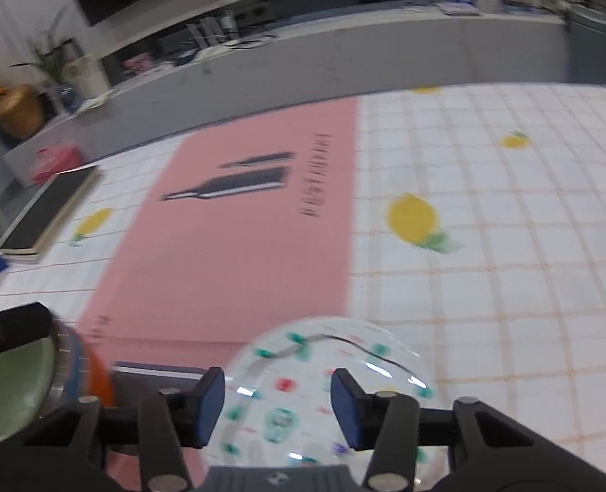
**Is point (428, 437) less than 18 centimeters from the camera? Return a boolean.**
True

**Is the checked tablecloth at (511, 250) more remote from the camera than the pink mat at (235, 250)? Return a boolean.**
False

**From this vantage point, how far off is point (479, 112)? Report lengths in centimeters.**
Around 44.5 centimeters.

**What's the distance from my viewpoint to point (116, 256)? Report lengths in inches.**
Around 16.5 inches.

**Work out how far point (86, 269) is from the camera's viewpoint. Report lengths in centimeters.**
Around 42.1 centimeters.

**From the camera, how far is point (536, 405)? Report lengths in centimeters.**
Around 19.5 centimeters.

